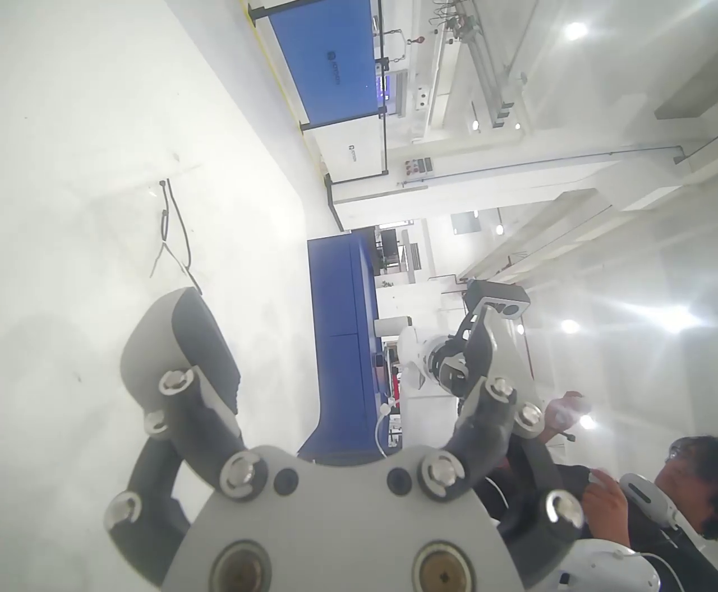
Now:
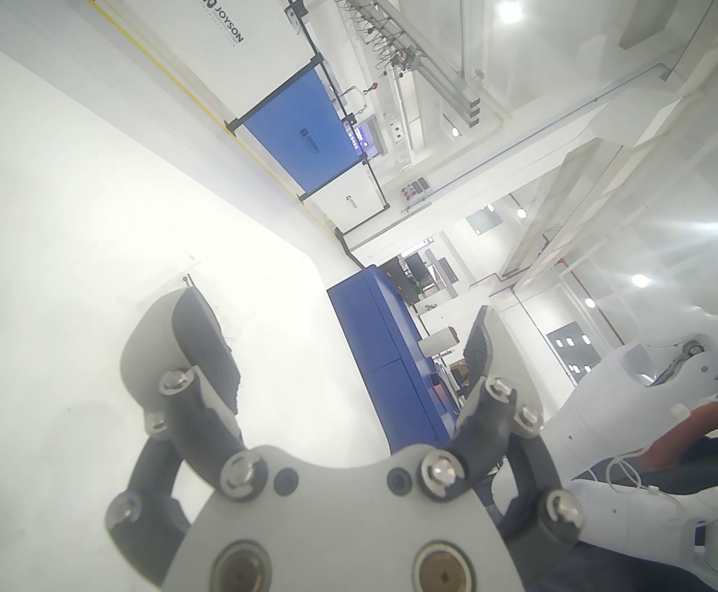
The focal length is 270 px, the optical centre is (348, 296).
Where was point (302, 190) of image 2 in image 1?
[306, 119]
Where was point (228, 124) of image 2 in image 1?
[251, 10]
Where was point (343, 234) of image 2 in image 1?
[332, 183]
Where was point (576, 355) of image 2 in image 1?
hidden
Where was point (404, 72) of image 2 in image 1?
[455, 39]
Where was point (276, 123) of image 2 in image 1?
[305, 31]
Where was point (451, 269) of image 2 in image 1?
[419, 256]
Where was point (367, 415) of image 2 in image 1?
[309, 379]
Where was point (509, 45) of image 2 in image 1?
[561, 63]
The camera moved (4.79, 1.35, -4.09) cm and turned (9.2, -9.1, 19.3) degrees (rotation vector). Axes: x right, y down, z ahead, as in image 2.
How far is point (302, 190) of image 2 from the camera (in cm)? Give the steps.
In image 1: (306, 119)
Lens distortion: small
Corrected for the turn = (306, 119) rotated by (-9.2, 9.1, -19.3) degrees = (307, 192)
Disparity in x = 307 - 302 = 5 px, too small to triangulate
Depth by eye ≈ 393.1 cm
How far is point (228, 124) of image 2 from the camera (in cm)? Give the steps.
In image 1: (251, 10)
Lens distortion: too large to triangulate
Depth by eye ≈ 275.5 cm
